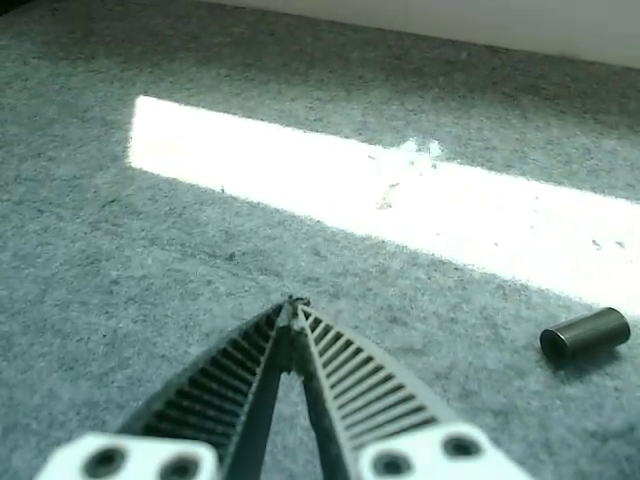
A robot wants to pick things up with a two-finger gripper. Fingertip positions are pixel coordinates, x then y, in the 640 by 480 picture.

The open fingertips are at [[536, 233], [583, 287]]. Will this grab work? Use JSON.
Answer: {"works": false, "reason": "misses"}

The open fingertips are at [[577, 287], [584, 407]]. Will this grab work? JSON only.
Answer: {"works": true}

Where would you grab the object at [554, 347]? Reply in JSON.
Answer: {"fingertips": [[555, 307], [609, 380]]}

